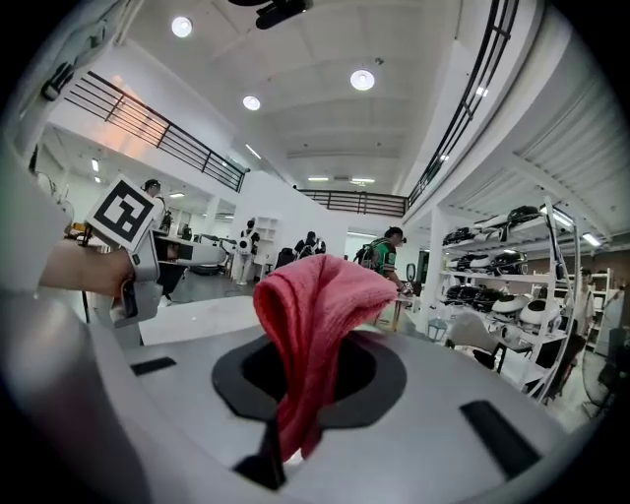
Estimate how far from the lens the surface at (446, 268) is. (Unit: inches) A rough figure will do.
~77 in.
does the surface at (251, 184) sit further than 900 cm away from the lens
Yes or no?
No.
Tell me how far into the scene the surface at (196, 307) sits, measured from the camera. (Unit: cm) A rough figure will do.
~53 cm.
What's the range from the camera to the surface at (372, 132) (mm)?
~4573 mm.
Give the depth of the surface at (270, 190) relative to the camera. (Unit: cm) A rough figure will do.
~438 cm.
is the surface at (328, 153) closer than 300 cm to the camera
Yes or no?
No.
